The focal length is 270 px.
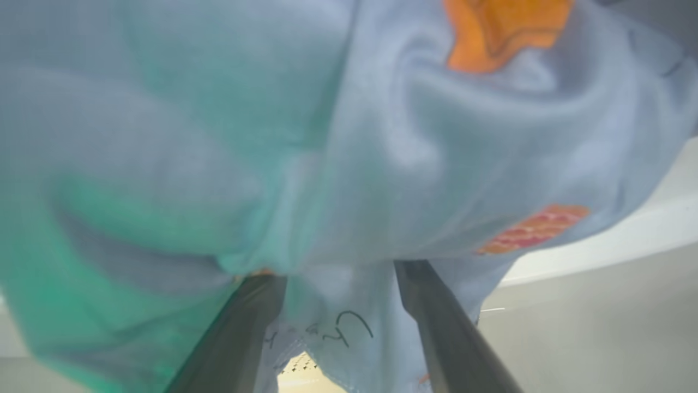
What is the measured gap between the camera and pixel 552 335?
39.4 cm

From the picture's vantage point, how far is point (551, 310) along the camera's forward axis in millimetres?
406

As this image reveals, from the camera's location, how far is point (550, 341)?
1.276 ft

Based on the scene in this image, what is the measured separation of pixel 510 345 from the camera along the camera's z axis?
0.38 metres

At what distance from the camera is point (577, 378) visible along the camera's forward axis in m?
0.37

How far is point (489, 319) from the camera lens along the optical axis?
15.54 inches
